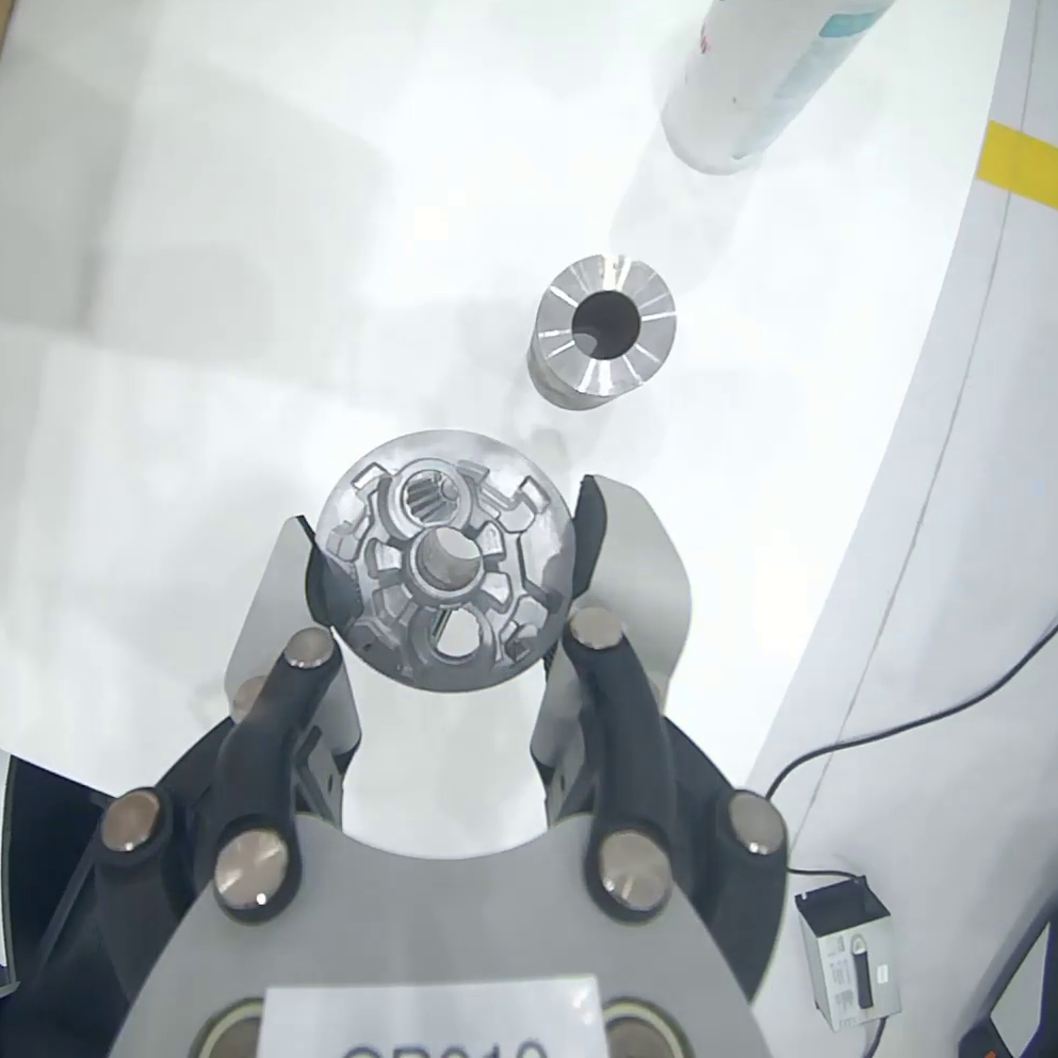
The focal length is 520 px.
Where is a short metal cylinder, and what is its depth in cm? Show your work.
Position in the image: (604, 330)
Edge pixels: (536, 319), (670, 349)
Apparent size = √((670 - 536)² + (349 - 319)²) = 137 px
Real size ≈ 3.7 cm
Depth = focal length · real size / apparent size = 520 · 3.7 / 137 = 14.0 cm
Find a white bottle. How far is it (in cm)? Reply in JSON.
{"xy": [792, 41], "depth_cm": 11.0}
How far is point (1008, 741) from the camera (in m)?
0.791
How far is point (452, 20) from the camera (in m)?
0.174
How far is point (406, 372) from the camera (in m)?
0.191
